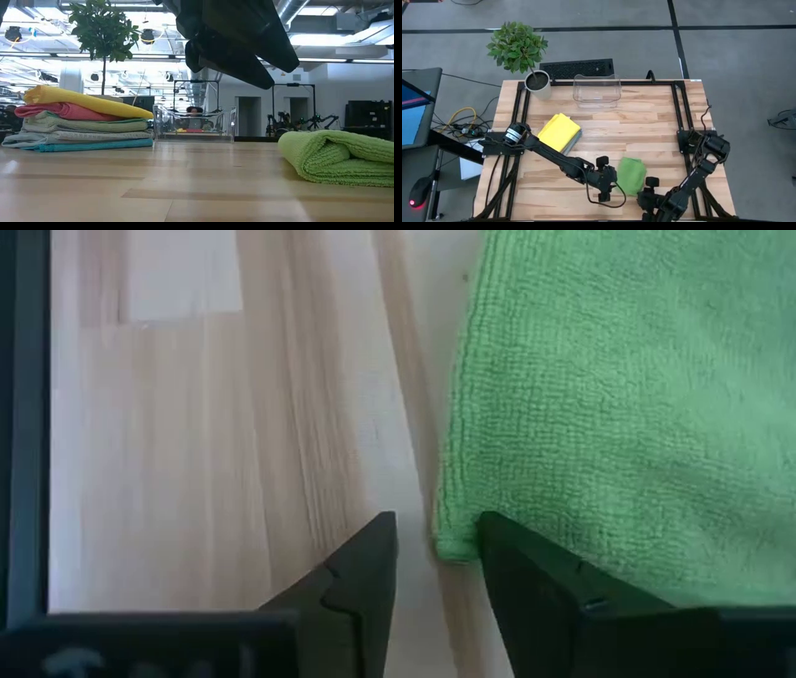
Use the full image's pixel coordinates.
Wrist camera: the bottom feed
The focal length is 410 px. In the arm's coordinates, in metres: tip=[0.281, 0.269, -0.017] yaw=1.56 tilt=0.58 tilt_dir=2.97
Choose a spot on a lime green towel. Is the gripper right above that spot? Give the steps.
Lime green towel: at (611, 417)
Spot straight below the gripper: (440, 524)
Error right in the image ≈ 0.043 m
Error up in the image ≈ 0.026 m
Image right, in the arm's axes = (cos(yaw), sin(yaw)) = (cos(1.56), sin(1.56)) = (0.011, 1.000)
Image up, in the arm's axes = (-sin(yaw), cos(yaw)) = (-1.000, 0.011)
Move = error right * image right + error up * image up = 0.043 * (0.011, 1.000) + 0.026 * (-1.000, 0.011) = (-0.026, 0.043) m
Goal = tip + move = (0.281, 0.269) + (-0.026, 0.043) = (0.255, 0.312) m
Distance to move = sqrt((-0.026)^2 + 0.043^2) = 0.050 m
Lined up (within 0.02 m)? 0.050 >= 0.02, so no
